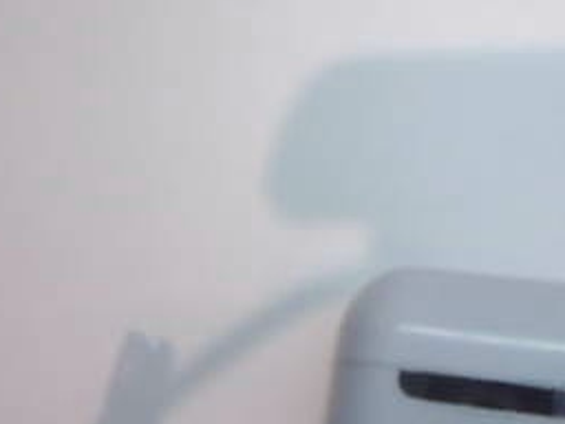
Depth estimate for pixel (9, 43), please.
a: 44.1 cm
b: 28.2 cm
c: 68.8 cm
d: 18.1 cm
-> d
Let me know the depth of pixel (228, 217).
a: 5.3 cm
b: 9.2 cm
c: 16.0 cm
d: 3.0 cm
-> c
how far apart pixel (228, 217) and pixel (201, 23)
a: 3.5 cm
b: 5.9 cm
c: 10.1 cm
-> a
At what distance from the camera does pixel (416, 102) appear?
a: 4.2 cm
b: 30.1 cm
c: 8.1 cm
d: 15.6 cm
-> d
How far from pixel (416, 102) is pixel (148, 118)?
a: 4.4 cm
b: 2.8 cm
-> a
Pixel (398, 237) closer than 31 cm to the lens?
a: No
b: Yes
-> b
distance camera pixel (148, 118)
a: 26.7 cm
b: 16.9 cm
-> b
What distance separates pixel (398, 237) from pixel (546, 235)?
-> 2.2 cm
